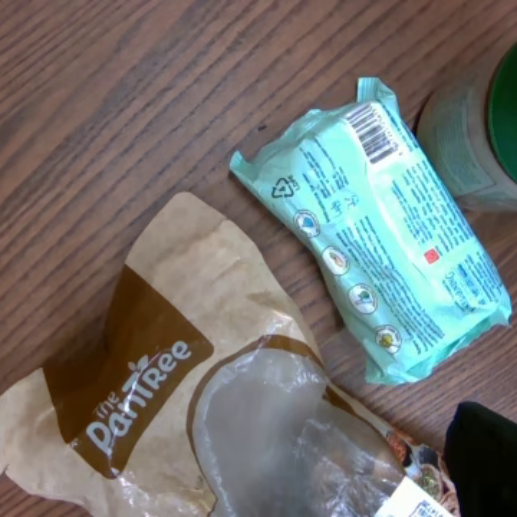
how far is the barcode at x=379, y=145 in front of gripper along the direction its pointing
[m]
0.132 m
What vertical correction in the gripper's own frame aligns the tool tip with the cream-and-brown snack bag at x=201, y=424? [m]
down: 0.087 m
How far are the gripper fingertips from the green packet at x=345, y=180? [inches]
5.3 in
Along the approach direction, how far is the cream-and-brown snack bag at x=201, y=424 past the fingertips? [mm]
85 mm
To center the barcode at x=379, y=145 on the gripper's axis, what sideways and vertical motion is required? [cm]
right: 7.2 cm, then up: 2.8 cm
